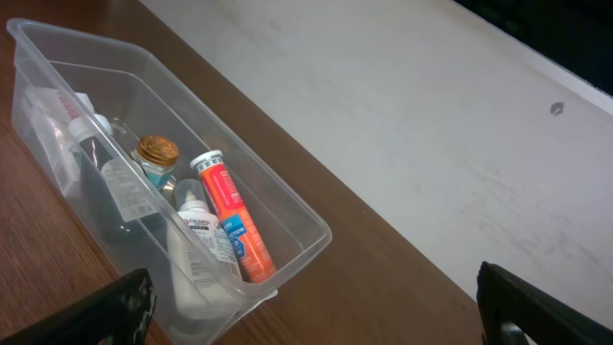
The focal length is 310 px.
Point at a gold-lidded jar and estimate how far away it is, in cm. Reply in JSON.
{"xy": [156, 152], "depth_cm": 31.4}
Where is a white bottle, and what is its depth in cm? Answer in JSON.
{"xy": [220, 306], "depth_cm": 22.3}
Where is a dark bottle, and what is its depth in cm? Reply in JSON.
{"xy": [118, 204], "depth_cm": 25.0}
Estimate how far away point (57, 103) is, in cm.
26.5
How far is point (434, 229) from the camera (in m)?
0.60
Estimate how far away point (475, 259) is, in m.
0.58
